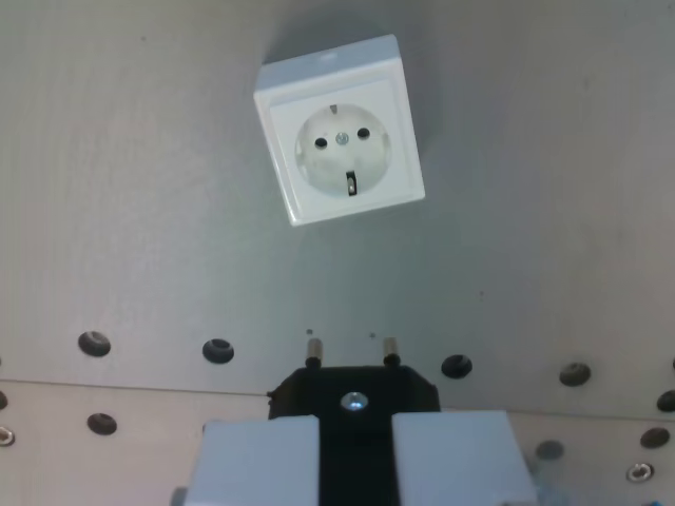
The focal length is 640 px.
(1) Check: the point at (371, 220) nearer than 500 millimetres to camera? Write 1 for yes and 0 for no.
Solution: 1
(2) Camera distance of the point at (127, 131)? A rough figure will do.
Solution: Maybe 309 millimetres.
(3) Quick one: depth of the point at (203, 427)? A rough figure will do.
Solution: Looks like 400 millimetres.
(4) What's the depth to the point at (578, 60)? A rough figure will do.
Solution: The camera is 297 millimetres from the point at (578, 60).
(5) Tell me how far into the scene the point at (552, 458) sits, measured from the camera. A rough figure will do.
Solution: I'd estimate 416 millimetres.
(6) Camera distance of the point at (466, 37)? A rough figure will do.
Solution: It's 290 millimetres away.
(7) depth of the point at (644, 477)
A rough figure will do.
Solution: Around 425 millimetres.
(8) Compute the norm of the vector from the point at (203, 427) to the point at (127, 131). A rough figure will do.
Solution: They're about 191 millimetres apart.
